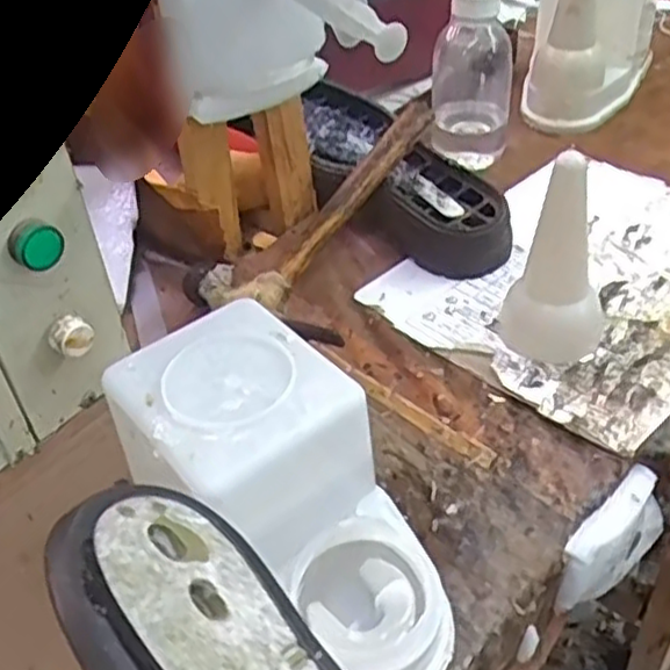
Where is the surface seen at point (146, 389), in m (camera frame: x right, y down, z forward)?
(-0.094, 0.027, 0.407)

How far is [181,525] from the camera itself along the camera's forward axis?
19.7 centimetres

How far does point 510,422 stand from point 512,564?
103 millimetres

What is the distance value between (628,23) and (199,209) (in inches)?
19.18

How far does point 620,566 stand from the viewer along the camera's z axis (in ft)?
1.65

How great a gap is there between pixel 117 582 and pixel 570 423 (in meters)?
0.40

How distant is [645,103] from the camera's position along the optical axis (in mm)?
845

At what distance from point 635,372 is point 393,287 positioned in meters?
0.19

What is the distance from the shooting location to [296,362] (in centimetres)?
41.3

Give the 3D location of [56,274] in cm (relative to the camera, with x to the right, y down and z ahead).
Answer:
(-17.2, -3.7, 49.8)

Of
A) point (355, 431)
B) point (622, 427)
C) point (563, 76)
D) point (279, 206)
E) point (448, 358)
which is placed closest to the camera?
point (355, 431)

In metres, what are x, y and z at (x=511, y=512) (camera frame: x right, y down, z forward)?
(0.103, 0.104, 0.476)

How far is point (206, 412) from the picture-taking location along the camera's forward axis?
0.39 metres

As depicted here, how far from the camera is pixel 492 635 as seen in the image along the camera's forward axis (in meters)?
0.43

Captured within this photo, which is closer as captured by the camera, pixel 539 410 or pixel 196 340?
pixel 196 340

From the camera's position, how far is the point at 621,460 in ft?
1.61

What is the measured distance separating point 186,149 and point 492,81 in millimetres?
305

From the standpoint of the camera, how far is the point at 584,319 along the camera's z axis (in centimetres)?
55.5

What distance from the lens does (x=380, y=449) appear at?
516mm

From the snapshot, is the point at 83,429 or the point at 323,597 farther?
the point at 83,429

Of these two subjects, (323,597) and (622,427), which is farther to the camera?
(622,427)

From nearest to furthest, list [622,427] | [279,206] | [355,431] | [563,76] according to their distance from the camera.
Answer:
[355,431] → [622,427] → [279,206] → [563,76]

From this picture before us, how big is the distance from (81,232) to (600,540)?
0.36 metres
